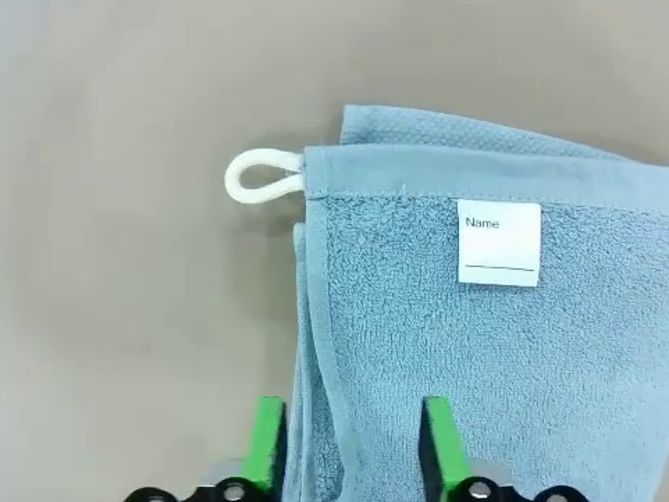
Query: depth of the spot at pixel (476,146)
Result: 0.185 meters or so.
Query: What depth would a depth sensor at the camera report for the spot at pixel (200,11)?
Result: About 0.193 meters.
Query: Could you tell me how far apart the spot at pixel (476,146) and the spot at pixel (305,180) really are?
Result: It's about 0.067 meters.
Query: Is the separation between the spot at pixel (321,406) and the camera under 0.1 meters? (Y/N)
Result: N.
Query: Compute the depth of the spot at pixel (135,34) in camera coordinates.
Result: Somewhere near 0.196 meters.
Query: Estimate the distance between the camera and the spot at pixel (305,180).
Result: I'd say 0.179 meters.
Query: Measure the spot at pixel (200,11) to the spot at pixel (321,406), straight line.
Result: It's about 0.169 meters.
